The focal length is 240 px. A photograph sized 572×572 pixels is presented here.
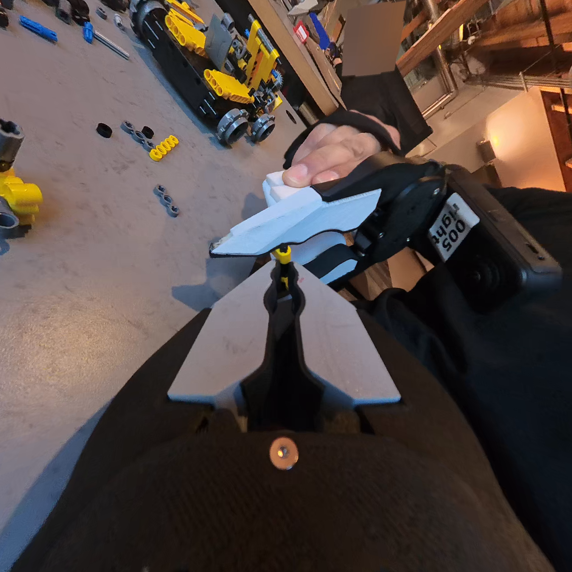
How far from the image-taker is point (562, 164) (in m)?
3.956

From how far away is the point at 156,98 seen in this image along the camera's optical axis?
209 mm

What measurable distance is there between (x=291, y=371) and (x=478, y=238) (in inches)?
6.74

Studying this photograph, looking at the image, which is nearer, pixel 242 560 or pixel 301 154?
pixel 242 560

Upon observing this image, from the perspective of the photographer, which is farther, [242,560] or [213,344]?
[213,344]

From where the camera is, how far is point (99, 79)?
0.170 metres

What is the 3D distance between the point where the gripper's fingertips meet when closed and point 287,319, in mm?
137

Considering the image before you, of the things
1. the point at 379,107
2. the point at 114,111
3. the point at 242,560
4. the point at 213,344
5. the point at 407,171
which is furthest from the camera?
the point at 379,107

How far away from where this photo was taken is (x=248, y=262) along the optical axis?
205 millimetres

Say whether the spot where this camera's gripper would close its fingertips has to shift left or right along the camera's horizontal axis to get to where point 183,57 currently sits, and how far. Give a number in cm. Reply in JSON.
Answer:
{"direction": "left", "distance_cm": 9.1}

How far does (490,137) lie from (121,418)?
5952 millimetres

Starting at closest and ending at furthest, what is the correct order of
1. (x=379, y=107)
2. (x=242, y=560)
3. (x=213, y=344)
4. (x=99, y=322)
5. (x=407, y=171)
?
1. (x=242, y=560)
2. (x=213, y=344)
3. (x=99, y=322)
4. (x=407, y=171)
5. (x=379, y=107)

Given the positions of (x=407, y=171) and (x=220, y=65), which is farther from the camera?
(x=220, y=65)

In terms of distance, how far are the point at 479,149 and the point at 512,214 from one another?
18.231 feet

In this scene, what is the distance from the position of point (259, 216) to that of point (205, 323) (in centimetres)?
6.5

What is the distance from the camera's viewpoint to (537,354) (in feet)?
0.668

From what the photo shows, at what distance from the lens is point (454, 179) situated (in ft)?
0.547

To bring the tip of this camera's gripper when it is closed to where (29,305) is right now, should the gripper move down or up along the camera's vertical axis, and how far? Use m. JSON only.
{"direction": "down", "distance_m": 0.022}

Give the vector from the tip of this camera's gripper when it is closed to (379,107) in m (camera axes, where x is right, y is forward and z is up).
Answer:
(0.388, 0.848, 0.728)

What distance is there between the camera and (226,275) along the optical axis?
0.588 feet

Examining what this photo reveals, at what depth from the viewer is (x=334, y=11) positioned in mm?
3366

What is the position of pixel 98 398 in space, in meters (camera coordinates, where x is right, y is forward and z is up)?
(-0.075, 0.096, -0.045)

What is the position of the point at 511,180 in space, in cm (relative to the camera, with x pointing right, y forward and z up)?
(391.5, 415.7, 181.9)

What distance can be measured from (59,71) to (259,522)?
0.246 meters

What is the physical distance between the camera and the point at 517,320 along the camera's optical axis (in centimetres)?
22.4

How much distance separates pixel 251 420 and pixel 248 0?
2.424 feet

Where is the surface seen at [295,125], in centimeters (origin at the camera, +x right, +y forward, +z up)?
(2.1, 53.4, 35.7)
